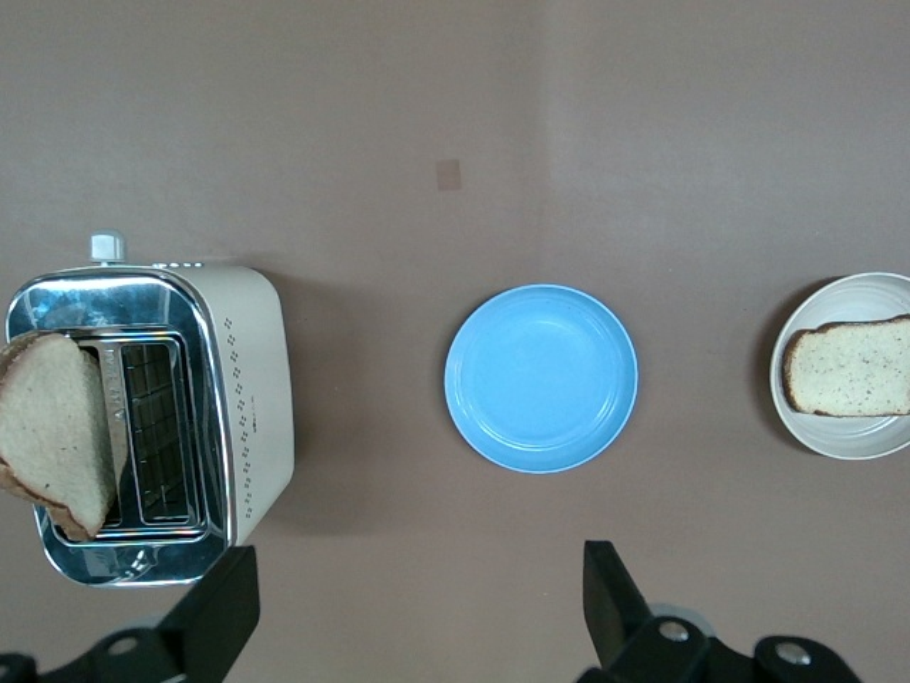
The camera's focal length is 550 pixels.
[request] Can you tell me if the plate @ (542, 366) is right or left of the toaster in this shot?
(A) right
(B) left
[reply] (A) right
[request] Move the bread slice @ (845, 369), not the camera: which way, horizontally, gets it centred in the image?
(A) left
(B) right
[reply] (A) left
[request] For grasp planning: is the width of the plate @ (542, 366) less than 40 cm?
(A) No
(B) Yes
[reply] (B) Yes
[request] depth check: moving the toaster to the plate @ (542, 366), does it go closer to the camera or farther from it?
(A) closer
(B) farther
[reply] (B) farther
